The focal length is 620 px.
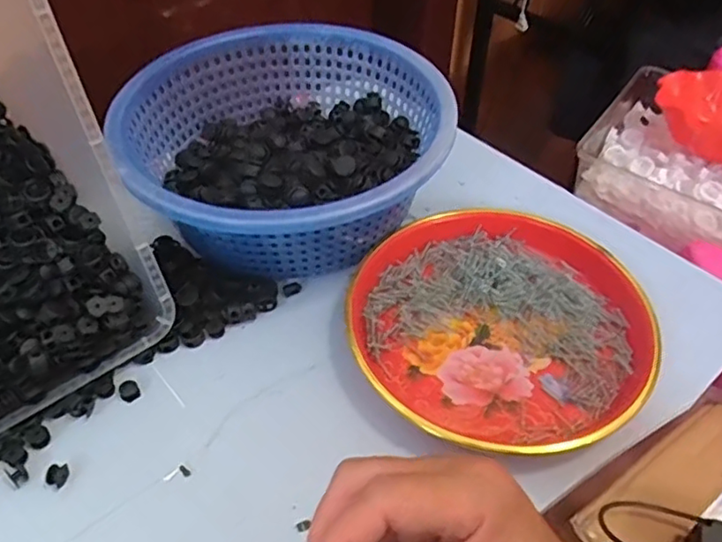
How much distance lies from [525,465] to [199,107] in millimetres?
435

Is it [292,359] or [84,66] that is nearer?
[292,359]

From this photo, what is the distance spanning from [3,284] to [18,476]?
123 millimetres

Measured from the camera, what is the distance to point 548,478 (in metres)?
0.40

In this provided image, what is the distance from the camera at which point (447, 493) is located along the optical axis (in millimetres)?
228

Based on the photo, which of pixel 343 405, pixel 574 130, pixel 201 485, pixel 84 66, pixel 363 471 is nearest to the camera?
pixel 363 471

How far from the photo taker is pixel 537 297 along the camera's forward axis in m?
0.48

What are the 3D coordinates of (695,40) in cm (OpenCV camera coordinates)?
(68.4, -47.2, 126.9)

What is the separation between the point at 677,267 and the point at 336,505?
16.15 inches

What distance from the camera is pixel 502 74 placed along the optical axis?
60.30 inches

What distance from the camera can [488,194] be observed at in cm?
58.7

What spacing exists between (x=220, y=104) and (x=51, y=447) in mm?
356

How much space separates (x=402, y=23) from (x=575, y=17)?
15.92 inches

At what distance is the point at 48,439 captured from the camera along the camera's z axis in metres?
0.41

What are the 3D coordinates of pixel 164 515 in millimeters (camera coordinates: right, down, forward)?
(-121, 150, 383)

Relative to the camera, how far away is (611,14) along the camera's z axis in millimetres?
1339

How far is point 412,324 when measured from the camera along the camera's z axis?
0.48 meters

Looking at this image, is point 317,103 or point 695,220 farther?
point 695,220

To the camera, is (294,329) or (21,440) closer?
(21,440)

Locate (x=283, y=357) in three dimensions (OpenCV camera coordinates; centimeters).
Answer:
(-5.8, 6.5, 46.7)

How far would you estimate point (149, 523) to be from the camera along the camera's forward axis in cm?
37.9

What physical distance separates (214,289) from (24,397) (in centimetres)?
14.7

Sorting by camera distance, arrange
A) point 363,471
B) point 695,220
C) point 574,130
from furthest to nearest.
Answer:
point 574,130 → point 695,220 → point 363,471
